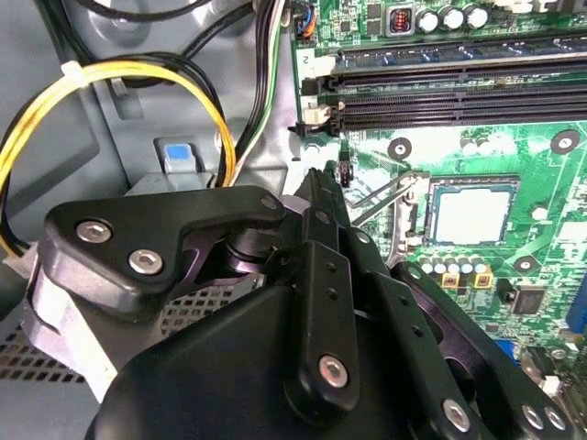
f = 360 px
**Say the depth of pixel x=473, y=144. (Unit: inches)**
6.6

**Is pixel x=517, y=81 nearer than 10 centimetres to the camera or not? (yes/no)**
no

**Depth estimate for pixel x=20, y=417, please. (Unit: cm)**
9.3

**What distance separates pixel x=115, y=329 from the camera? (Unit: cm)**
6.8

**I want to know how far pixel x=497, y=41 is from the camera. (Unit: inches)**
5.6

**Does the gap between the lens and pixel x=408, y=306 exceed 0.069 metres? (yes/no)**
yes

